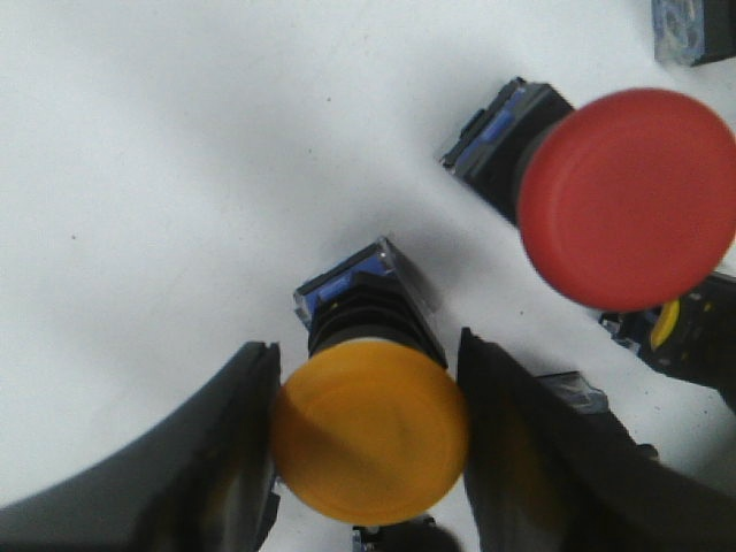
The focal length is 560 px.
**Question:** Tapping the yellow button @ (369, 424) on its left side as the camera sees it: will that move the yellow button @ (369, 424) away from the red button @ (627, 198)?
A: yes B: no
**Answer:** B

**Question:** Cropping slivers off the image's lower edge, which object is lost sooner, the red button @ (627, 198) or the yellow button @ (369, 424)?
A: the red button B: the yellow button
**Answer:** B

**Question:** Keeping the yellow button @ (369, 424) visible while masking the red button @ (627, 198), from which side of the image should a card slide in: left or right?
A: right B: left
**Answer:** A

